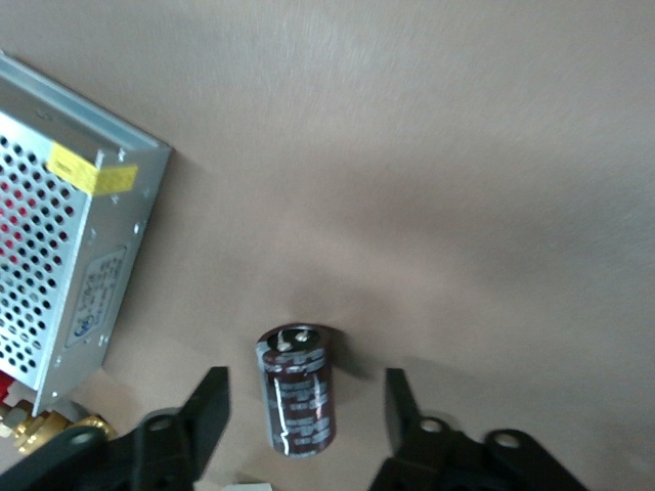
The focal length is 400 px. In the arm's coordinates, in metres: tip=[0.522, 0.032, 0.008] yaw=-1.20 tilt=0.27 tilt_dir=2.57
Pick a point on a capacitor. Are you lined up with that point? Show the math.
Capacitor: at (298, 389)
Going straight down, the gripper lands at: (305, 399)
Error right in the image ~ 0.001 m
Error up in the image ~ 0.014 m
Image right, in the arm's axes = (cos(yaw), sin(yaw)) = (cos(-1.20), sin(-1.20)) = (0.362, -0.932)
Image up, in the arm's axes = (-sin(yaw), cos(yaw)) = (0.932, 0.362)
Move = error right * image right + error up * image up = 0.001 * (0.362, -0.932) + 0.014 * (0.932, 0.362) = (0.013, 0.004) m
New position = tip + move = (0.522, 0.032) + (0.013, 0.004) = (0.535, 0.036) m
Distance to move = sqrt(0.013**2 + 0.004**2) = 0.014 m
Lined up (within 0.02 m)? 0.014 < 0.02, so yes
